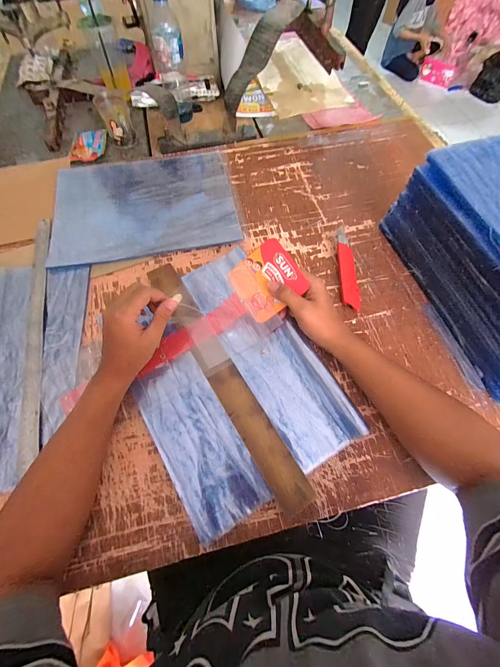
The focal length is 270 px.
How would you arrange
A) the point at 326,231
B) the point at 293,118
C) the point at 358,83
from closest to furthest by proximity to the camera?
the point at 326,231
the point at 293,118
the point at 358,83

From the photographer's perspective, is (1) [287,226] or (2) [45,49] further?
(2) [45,49]

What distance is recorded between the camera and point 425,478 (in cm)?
37.2

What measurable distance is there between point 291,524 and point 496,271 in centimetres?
42.9

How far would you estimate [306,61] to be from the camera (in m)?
0.879

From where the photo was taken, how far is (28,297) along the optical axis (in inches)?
18.57

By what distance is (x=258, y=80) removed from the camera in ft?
2.654

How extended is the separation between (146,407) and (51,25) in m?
0.943

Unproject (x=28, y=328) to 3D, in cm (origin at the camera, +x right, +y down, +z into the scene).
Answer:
(-36.9, -0.8, 44.7)

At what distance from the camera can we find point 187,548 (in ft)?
1.143

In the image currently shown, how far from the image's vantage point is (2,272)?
0.489 metres

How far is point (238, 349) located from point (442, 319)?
0.352 m

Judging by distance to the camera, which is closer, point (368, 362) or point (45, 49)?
point (368, 362)

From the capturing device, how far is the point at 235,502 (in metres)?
0.359

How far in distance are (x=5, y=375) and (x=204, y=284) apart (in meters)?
0.344

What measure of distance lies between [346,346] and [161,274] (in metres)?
0.340

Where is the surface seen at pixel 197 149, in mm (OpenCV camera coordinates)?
(-128, -449, 655)

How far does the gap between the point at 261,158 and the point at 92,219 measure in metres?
0.404

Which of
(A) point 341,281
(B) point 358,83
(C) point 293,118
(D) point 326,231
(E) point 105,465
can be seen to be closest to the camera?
(E) point 105,465

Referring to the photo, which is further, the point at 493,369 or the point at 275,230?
the point at 275,230

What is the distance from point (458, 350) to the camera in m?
0.438

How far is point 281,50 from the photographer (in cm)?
89.5

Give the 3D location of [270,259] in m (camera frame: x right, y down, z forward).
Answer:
(0.031, -0.114, 0.411)
